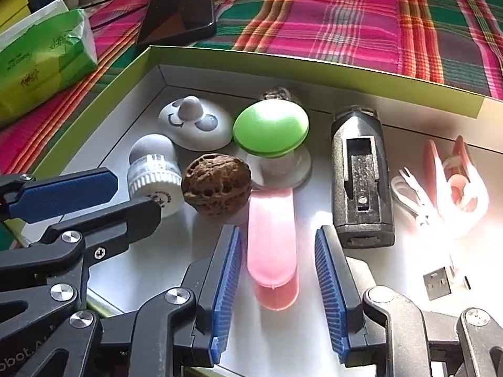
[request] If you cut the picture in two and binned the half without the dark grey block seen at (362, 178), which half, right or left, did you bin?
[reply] left
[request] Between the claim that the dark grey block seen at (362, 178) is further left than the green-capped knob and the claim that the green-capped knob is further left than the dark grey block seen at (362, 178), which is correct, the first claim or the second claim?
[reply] the second claim
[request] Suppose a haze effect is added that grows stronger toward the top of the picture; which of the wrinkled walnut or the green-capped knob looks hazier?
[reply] the green-capped knob
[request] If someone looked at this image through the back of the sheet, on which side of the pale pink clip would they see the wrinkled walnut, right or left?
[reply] right
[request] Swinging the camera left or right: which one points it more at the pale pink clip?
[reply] right
